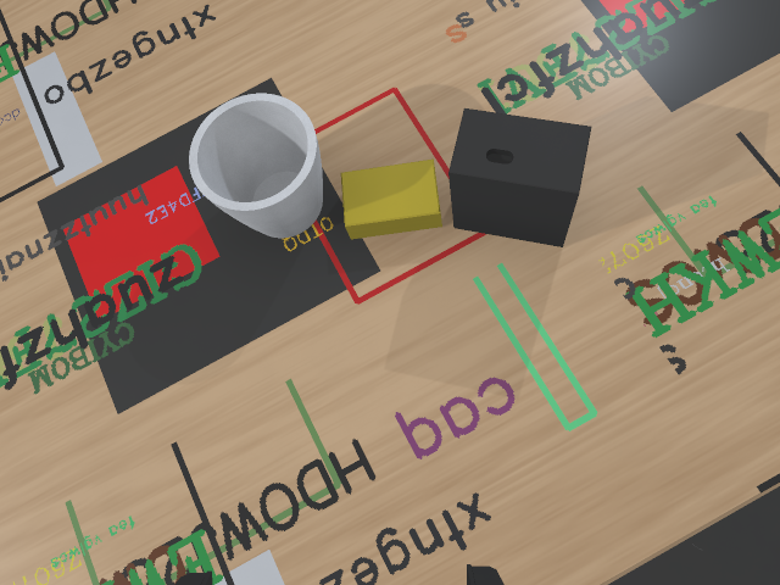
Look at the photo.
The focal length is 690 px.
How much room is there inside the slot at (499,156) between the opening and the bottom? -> 0.5 centimeters
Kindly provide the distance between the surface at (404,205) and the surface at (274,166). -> 8.8 centimeters
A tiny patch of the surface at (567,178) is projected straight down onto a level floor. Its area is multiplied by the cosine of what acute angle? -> 0 deg
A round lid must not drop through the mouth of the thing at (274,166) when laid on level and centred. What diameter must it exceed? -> 5.9 centimeters
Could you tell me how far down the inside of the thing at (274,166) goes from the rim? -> 6.0 centimeters
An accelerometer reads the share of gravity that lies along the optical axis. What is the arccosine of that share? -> 19 deg
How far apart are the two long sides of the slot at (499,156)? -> 0.7 centimeters
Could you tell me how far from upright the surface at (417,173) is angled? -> 90 deg
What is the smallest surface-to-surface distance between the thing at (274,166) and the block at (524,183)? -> 6.9 centimeters
